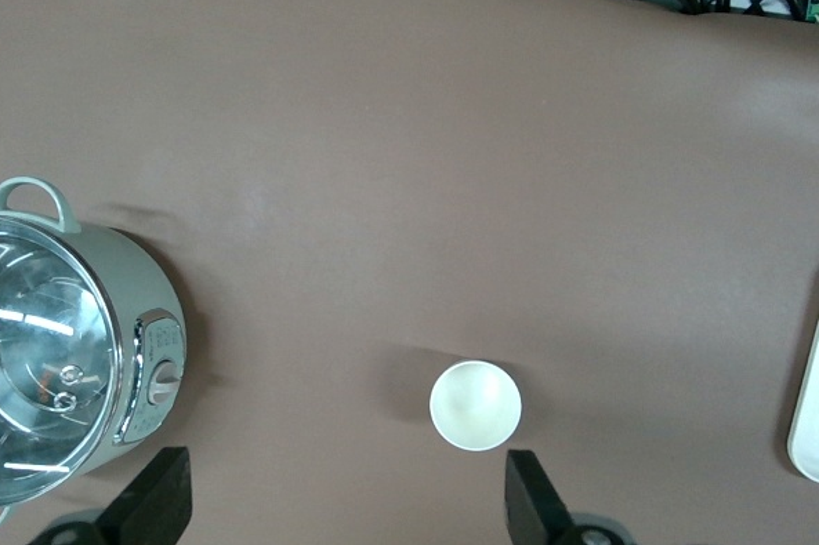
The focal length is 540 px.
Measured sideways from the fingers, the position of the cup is 3.7 inches to the right.
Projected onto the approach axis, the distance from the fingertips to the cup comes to 12.1 inches.
